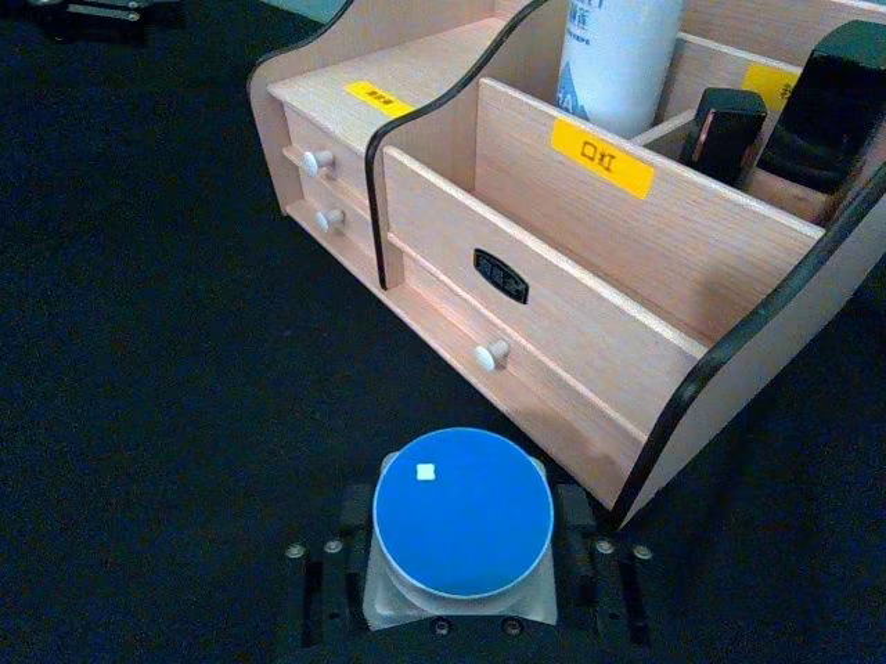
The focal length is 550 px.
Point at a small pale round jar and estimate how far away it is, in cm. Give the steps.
Pixel: (464, 515)
Opposite edges: (375, 522), (553, 522)
Size in pixels = 553 - 375 = 178 px
Physical size ~ 4.7 cm
Distance from the camera = focal length * physical size / size in pixels = 550 * 4.7 / 178 = 14.5 cm
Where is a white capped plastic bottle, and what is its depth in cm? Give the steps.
Pixel: (618, 56)
Opposite edges: (561, 54), (667, 71)
Size in pixels = sqrt((667 - 561)**2 + (71 - 54)**2) = 107 px
Physical size ~ 4.4 cm
Distance from the camera = focal length * physical size / size in pixels = 550 * 4.4 / 107 = 22.6 cm
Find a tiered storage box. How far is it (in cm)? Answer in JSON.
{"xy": [580, 299], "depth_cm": 18.2}
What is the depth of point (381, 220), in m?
0.263
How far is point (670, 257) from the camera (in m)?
0.215
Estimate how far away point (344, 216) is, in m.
0.313
